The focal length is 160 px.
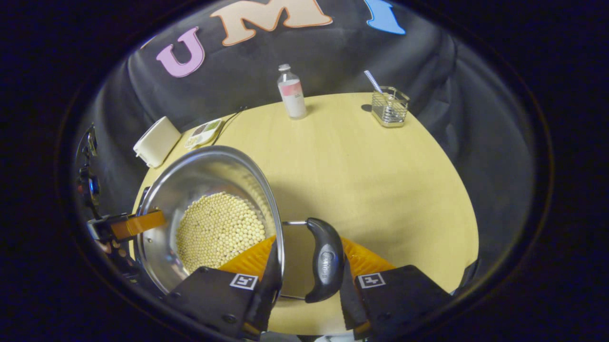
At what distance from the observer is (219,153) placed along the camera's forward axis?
0.17 metres

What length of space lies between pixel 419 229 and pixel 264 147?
408 mm

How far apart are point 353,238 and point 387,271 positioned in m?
0.17

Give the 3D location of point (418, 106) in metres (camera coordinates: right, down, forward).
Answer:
(0.560, -0.387, 0.517)

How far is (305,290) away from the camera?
0.17m

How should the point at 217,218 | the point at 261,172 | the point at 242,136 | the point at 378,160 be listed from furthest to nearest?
the point at 242,136
the point at 378,160
the point at 217,218
the point at 261,172

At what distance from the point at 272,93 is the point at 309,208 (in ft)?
1.72

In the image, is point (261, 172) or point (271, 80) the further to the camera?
point (271, 80)

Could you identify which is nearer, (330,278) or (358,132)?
(330,278)

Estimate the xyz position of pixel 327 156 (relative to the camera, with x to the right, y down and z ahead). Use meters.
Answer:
(0.048, -0.047, 0.331)

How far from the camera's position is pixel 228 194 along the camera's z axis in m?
0.22

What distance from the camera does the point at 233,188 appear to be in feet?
0.67

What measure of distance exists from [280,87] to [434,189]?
469 mm

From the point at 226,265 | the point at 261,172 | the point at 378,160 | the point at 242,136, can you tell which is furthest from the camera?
the point at 242,136

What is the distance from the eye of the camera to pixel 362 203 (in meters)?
0.25

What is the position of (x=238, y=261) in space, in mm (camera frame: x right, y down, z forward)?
(-47, 69, 84)

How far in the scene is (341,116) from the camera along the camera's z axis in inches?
16.59

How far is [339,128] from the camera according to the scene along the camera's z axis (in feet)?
1.25

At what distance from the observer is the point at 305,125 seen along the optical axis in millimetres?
415

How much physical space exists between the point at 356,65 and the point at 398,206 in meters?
0.55

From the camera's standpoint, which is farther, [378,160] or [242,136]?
[242,136]

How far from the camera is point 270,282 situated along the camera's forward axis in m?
0.07

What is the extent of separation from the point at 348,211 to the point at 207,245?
23.9 centimetres
